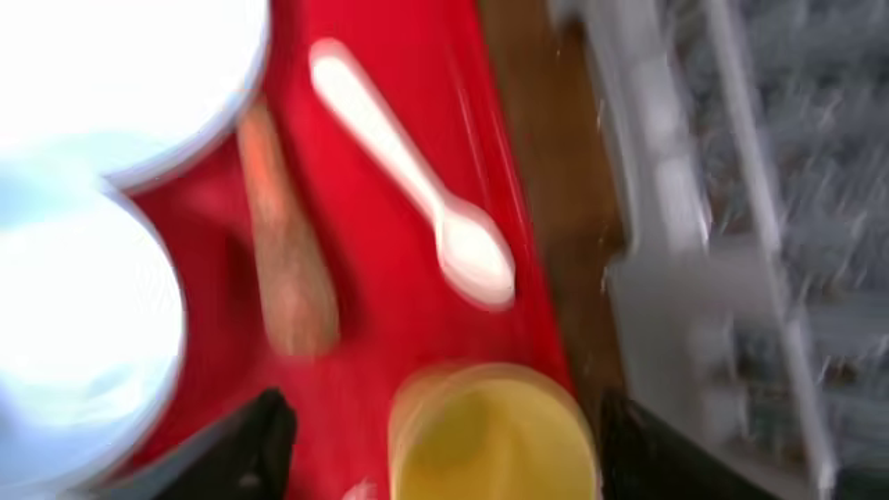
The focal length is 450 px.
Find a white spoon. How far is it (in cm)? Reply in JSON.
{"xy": [414, 164], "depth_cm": 23.6}
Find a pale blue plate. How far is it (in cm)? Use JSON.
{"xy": [125, 70], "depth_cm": 21.2}
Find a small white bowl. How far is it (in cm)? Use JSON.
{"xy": [70, 334], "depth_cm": 19.6}
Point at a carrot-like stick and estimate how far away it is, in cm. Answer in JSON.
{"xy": [285, 239], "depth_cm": 20.1}
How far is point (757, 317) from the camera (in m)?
0.19
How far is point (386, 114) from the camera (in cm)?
24.3
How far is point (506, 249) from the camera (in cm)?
24.8
